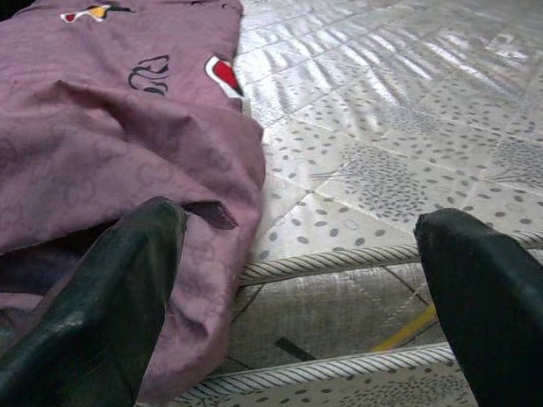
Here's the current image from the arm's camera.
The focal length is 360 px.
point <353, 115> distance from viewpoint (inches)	15.9
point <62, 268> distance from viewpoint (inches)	7.0
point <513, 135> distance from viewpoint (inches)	14.6
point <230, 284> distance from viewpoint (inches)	6.5
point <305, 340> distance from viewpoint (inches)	8.9
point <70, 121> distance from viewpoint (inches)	7.0
